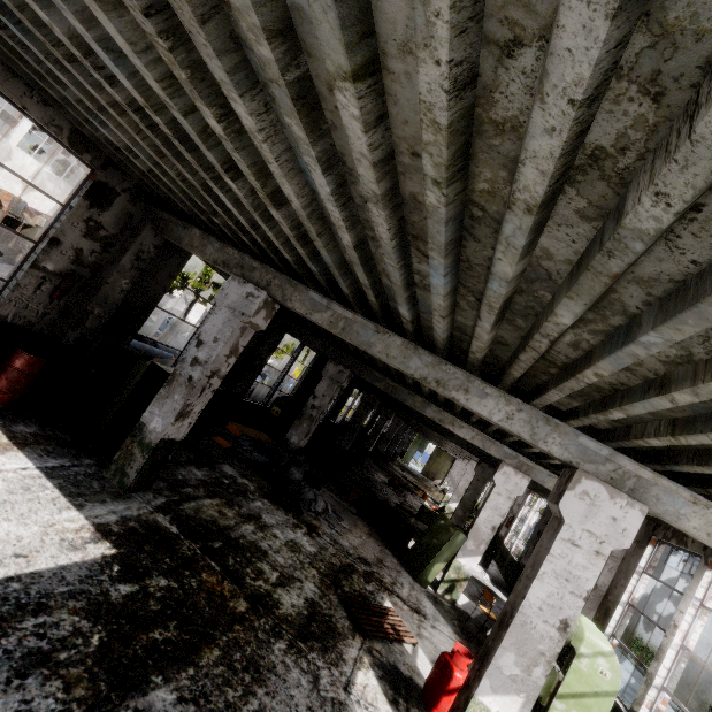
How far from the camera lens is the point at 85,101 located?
14.6ft

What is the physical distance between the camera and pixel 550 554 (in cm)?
438

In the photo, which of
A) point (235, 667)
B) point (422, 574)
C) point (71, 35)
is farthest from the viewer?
point (422, 574)

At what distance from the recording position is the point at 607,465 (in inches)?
179

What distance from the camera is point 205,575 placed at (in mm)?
5168

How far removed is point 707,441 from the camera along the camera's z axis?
3203 millimetres

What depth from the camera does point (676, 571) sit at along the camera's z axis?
71.9 feet

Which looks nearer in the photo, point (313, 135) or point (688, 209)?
point (688, 209)

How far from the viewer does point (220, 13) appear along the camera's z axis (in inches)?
83.5

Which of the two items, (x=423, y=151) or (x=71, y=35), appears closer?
(x=423, y=151)

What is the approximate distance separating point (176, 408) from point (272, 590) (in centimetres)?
324

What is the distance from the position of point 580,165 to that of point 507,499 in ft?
32.7

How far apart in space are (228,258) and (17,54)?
3364 mm

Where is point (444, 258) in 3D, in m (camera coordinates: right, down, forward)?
(0.70, -0.78, 2.92)

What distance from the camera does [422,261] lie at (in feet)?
11.8

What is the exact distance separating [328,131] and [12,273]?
21.5 feet

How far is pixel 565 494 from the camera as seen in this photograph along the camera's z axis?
14.8 ft

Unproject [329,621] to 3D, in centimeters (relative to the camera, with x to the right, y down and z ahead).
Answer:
(-42, 423, 585)

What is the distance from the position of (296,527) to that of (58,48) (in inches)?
340

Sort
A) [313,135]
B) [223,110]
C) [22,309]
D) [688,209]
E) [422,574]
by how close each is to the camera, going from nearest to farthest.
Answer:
[688,209] < [313,135] < [223,110] < [22,309] < [422,574]

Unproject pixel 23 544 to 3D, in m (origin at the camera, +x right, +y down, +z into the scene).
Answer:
(-3.57, 2.03, 3.96)

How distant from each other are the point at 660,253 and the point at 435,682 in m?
6.26
